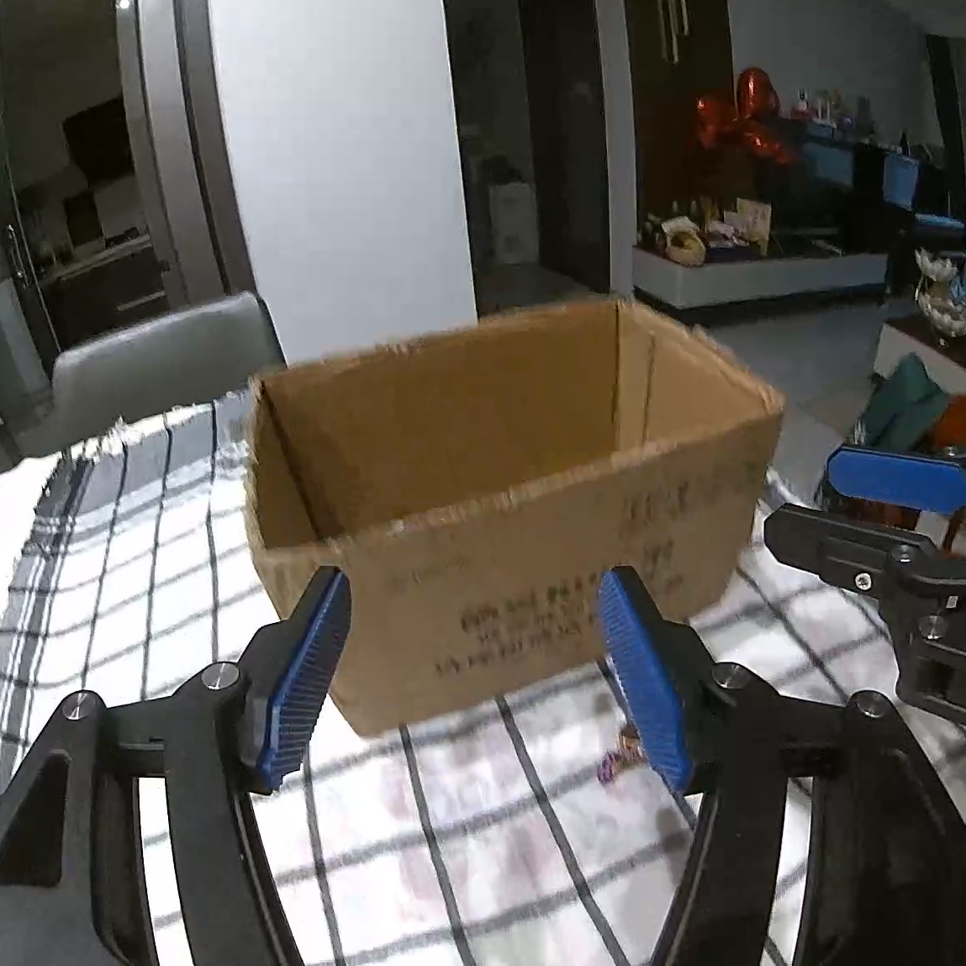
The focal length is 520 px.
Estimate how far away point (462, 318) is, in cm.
150.4
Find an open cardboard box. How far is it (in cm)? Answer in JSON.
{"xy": [524, 496], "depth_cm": 17.5}
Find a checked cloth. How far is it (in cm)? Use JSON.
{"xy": [129, 546], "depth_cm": 38.8}
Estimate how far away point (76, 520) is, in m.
0.42
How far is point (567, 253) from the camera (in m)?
3.16
